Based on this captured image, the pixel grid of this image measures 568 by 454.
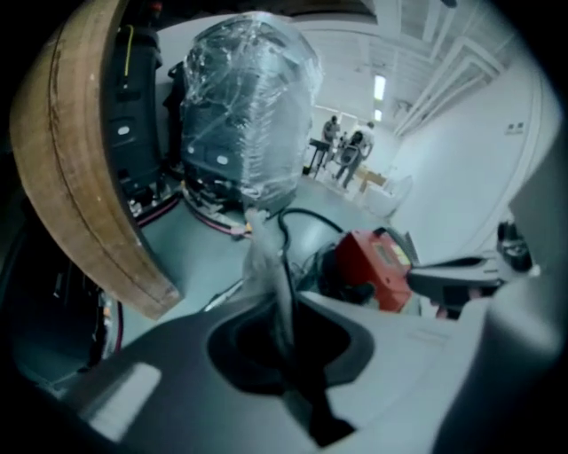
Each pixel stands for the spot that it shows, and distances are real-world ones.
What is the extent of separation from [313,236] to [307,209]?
29.4 cm

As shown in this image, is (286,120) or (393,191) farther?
(393,191)

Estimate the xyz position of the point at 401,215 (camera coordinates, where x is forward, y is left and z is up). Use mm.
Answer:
(1745, -1890, 194)

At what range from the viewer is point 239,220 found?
0.798 m

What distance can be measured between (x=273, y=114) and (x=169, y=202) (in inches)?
31.03

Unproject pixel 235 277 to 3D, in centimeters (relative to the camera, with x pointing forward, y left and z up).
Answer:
(55.3, 21.4, -21.8)

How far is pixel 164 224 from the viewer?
0.632 metres

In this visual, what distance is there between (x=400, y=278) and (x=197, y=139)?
2.838 feet

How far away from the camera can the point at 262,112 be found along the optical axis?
15.79 inches

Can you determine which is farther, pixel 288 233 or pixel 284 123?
pixel 288 233

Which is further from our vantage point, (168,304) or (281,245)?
(281,245)

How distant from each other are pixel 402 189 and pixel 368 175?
48.18 inches

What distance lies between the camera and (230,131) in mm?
444

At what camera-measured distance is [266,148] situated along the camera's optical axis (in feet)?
1.696

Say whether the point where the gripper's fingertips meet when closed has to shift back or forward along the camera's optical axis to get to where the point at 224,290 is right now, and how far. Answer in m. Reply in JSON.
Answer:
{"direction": "forward", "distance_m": 0.383}

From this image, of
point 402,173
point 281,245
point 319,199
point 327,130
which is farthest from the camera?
point 327,130

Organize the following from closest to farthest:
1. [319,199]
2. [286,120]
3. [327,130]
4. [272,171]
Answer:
1. [286,120]
2. [272,171]
3. [319,199]
4. [327,130]

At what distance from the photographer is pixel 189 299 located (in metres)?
0.423

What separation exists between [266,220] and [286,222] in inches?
5.52

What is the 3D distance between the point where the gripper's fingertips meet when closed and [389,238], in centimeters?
33.6

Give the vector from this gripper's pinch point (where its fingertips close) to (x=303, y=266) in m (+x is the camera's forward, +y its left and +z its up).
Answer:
(0.576, -0.092, -0.151)

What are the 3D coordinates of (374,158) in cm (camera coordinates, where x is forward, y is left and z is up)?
(409.6, -338.4, 260.3)

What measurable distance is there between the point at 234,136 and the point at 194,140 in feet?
0.796

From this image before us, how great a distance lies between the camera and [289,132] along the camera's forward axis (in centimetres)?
56.3

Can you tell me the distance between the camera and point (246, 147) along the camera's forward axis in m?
0.478

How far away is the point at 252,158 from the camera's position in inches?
20.14

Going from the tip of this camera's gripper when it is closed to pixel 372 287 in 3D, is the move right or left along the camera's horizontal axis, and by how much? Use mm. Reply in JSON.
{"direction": "right", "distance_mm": 125}
